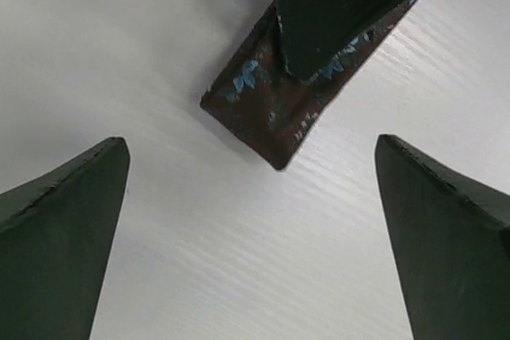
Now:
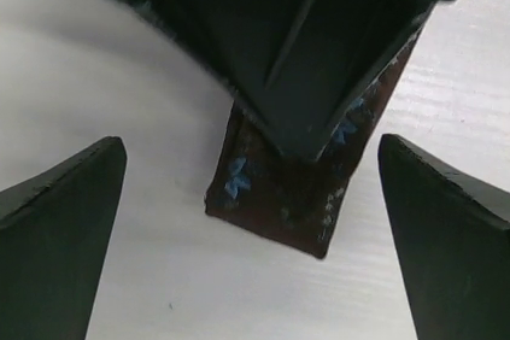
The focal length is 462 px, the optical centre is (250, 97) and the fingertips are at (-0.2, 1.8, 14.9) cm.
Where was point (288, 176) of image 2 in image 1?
[283, 88]
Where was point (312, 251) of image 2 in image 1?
[274, 162]
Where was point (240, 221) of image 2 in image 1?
[230, 116]
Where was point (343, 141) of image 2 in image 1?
[329, 77]
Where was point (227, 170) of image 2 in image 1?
[240, 67]
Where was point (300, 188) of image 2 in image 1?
[289, 101]
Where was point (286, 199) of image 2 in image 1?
[276, 106]
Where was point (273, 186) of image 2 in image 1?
[270, 92]
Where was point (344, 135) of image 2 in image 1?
[332, 72]
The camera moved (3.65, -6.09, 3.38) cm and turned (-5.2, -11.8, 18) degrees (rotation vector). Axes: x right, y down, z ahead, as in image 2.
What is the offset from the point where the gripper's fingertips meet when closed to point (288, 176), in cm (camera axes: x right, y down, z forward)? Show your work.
In image 1: (283, 88)
Lens distortion: small
Without the rotation = (283, 88) rotated by (5.2, 11.8, -18) degrees = (369, 20)
Disparity in y = 20 - 176 = -156 px
Pixels from centre = 20 - 97 = -77 px
Depth = (focal length * move down - pixels from centre * move ahead) / disparity = (462 * (-6.09) - (-77) * 3.38) / (-156) = (-2813.58 - (-260.26)) / (-156) = -2553.32 / (-156) = 16.4 cm
Right of the camera = (x - centre x) * depth / focal length = (288 - 250) * 16.4 / 462 = 1.3 cm
Down from the camera = (y - centre y) * depth / focal length = (176 - 97) * 16.4 / 462 = 2.8 cm
Offset = (right, down, depth) - fingertips = (1.3, 2.8, 16.4) - (-0.2, 1.8, 14.9) = (1.5, 1.0, 1.5) cm
Between the fingers? maybe
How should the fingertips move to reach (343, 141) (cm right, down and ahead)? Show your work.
In image 1: (329, 77)
Lens distortion: small
Without the rotation = (329, 77) rotated by (5.2, 11.8, -18) degrees = (414, -8)
Disparity in y = -8 - 141 = -149 px
Pixels from centre = -8 - 97 = -105 px
Depth = (focal length * move down - pixels from centre * move ahead) / disparity = (462 * (-6.09) - (-105) * 3.38) / (-149) = (-2813.58 - (-354.9)) / (-149) = -2458.68 / (-149) = 16.5 cm
Right of the camera = (x - centre x) * depth / focal length = (343 - 250) * 16.5 / 462 = 3.3 cm
Down from the camera = (y - centre y) * depth / focal length = (141 - 97) * 16.5 / 462 = 1.6 cm
Offset = (right, down, depth) - fingertips = (3.3, 1.6, 16.5) - (-0.2, 1.8, 14.9) = (3.5, -0.2, 1.6) cm
Between the fingers? maybe
